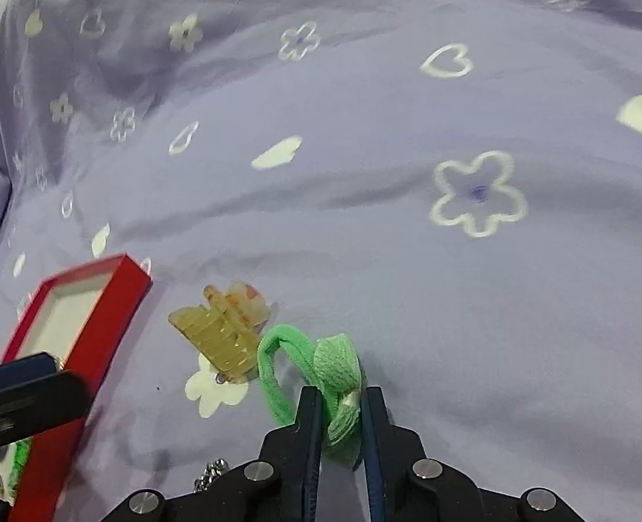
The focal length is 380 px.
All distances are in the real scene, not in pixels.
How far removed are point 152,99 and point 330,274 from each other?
362mm

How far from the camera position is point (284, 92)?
29.6cm

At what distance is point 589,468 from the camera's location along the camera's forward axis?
0.080 meters

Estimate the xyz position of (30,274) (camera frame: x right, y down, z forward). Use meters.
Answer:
(-0.400, 0.005, 0.405)

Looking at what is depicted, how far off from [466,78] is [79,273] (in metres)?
0.349

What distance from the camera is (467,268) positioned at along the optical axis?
0.143 metres

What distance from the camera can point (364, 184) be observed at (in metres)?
0.192

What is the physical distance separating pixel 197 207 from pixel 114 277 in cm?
7.9

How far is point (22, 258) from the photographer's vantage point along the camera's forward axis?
45.2 centimetres

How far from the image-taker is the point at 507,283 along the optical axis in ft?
0.430

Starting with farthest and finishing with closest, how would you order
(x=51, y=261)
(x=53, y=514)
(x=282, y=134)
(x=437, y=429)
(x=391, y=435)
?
(x=51, y=261) > (x=282, y=134) > (x=53, y=514) > (x=437, y=429) > (x=391, y=435)

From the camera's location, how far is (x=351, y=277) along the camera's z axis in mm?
165

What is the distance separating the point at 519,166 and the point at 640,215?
0.194 ft

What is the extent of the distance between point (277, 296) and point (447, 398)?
94 mm

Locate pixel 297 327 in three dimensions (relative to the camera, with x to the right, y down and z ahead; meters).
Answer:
(-0.010, 0.029, 0.163)

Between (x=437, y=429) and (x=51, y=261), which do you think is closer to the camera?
(x=437, y=429)

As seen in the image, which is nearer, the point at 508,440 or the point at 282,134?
the point at 508,440

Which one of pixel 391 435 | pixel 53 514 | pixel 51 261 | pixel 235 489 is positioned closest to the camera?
pixel 235 489

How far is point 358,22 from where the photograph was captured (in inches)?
11.42

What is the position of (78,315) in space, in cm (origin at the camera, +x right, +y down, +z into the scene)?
(-22.0, 4.3, 28.8)

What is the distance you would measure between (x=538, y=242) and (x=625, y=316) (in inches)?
1.85

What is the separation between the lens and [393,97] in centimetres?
24.0

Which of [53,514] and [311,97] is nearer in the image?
[53,514]
